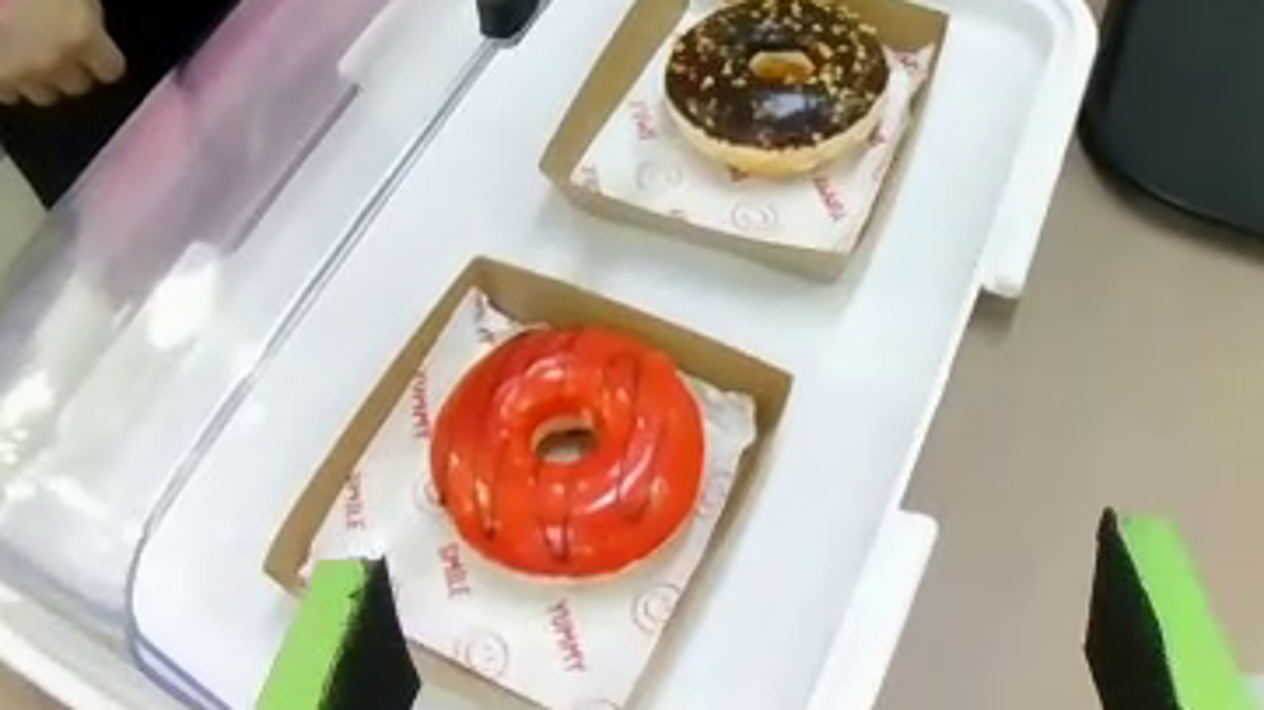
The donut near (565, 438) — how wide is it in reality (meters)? 0.090
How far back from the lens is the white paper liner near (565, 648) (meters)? 0.404
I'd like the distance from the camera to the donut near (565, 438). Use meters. 0.433
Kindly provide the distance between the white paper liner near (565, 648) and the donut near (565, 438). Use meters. 0.073
